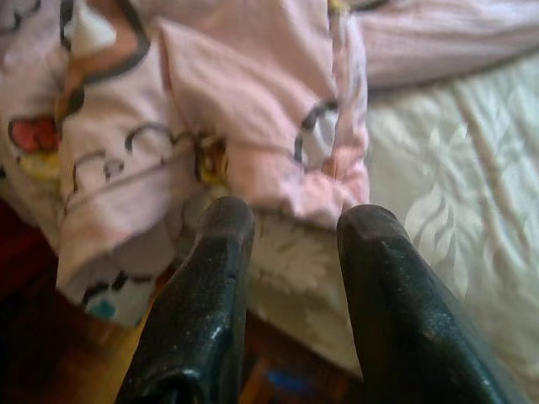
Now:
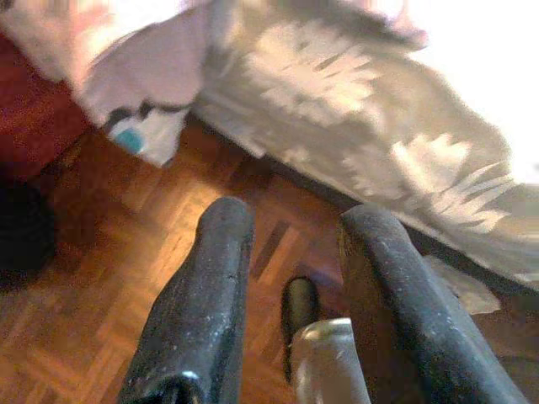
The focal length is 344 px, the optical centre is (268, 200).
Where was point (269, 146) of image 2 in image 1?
hidden
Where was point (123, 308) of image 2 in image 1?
out of view
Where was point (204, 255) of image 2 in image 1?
on the gripper
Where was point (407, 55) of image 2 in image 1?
hidden
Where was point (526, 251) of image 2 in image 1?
out of view
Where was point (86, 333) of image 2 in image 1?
out of view
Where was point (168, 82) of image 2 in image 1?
[143, 261]
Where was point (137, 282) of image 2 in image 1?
out of view
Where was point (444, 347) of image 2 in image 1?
on the gripper
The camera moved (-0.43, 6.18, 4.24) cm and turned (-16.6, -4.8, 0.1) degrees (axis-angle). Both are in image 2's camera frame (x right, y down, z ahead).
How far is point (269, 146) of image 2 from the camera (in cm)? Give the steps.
Same point in image 1: hidden, so can't triangulate
Depth: about 44.8 cm
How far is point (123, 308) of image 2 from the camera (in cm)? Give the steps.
Same point in image 1: out of view, so can't triangulate
Depth: about 68.4 cm
